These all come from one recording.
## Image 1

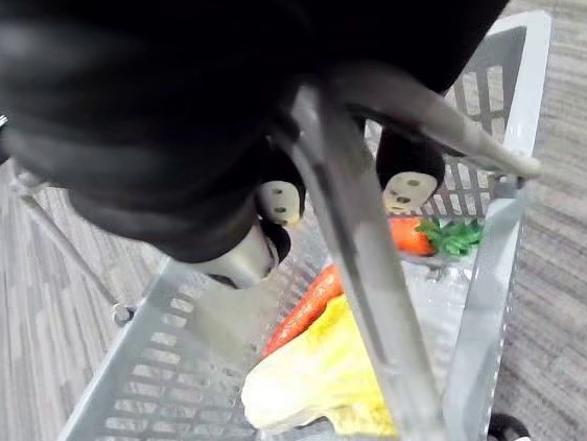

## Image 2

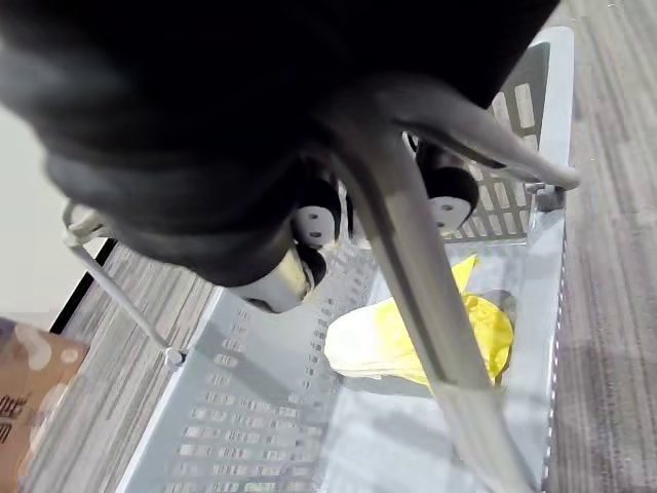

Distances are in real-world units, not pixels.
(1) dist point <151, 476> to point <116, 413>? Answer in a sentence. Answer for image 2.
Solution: As the crow flies, point <151, 476> to point <116, 413> is 40.3 in.
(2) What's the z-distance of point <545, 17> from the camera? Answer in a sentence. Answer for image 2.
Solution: Point <545, 17> sits 2.3 in from the camera.
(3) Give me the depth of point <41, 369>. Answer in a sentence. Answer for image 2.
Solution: Point <41, 369> is at a depth of 43.2 in.
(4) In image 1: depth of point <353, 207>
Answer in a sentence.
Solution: From the lens, point <353, 207> is about 2.6 in away.
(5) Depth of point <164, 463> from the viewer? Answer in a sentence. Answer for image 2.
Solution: Along the camera's viewing axis, point <164, 463> is 8.8 in out.
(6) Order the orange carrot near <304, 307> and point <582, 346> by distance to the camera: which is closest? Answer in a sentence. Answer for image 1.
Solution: Measured from the camera, the closer of the orange carrot near <304, 307> and point <582, 346> is the orange carrot near <304, 307>.
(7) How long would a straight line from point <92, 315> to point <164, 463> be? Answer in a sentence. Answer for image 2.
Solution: The segment joining point <92, 315> and point <164, 463> has a length of 58.0 in.
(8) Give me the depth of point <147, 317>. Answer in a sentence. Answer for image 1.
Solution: Point <147, 317> sits 10.1 in from the camera.
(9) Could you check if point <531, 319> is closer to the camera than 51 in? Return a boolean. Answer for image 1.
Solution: true
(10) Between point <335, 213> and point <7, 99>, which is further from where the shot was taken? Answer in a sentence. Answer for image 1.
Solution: As for point <7, 99> and point <335, 213>, the farther away is point <335, 213>.
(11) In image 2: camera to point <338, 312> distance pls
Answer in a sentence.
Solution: The camera sees point <338, 312> at a depth of 15.0 in.
